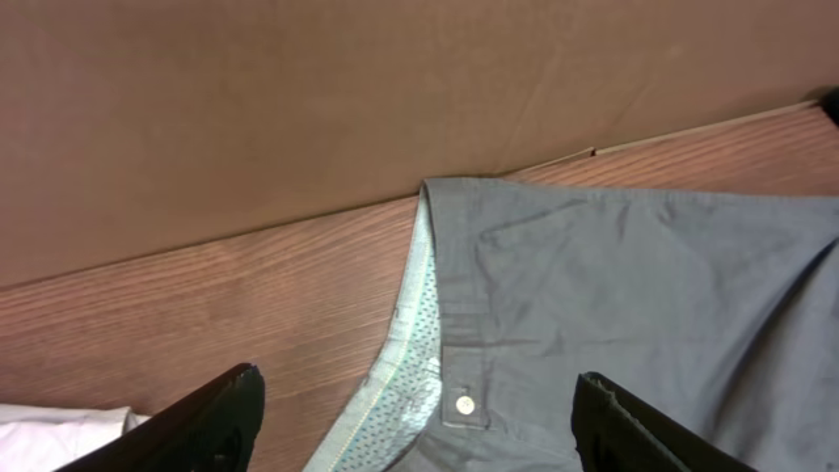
how far do my fingers have to go to hit the button at pixel (464, 405), each way
Use cm. A rough figure will do.

4 centimeters to the right, 24 centimeters down, 21 centimeters forward.

